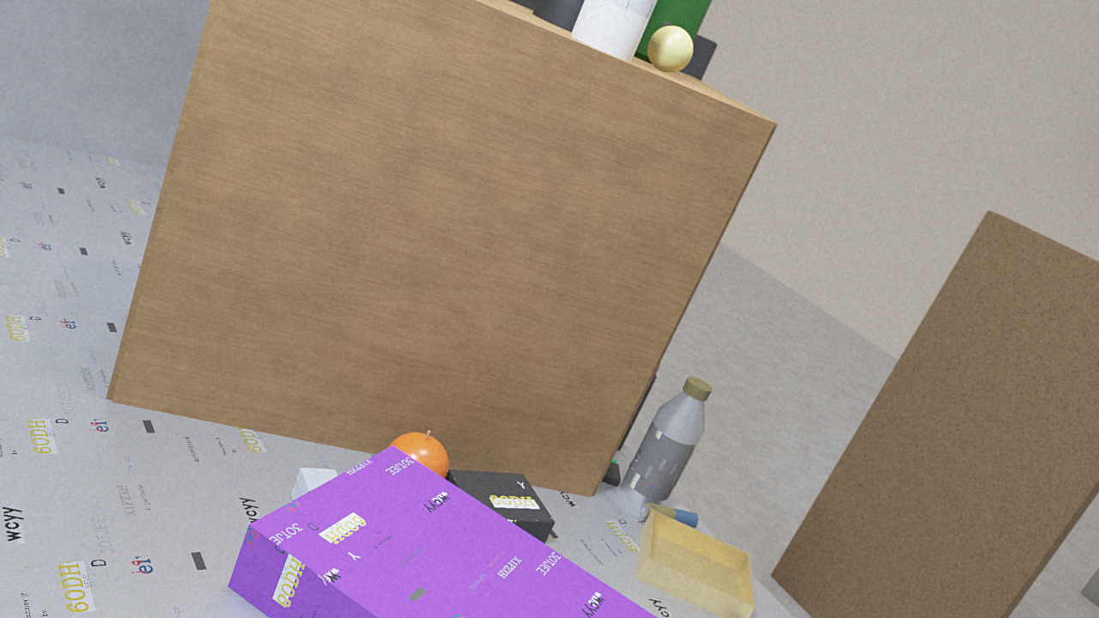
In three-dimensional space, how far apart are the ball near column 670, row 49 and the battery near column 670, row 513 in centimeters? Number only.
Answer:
49.4
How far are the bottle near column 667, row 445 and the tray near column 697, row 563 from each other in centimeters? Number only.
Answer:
12.7
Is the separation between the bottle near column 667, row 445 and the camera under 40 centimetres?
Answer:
No.
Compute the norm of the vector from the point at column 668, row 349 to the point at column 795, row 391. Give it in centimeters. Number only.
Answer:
65.3
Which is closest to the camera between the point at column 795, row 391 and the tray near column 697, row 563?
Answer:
tray near column 697, row 563
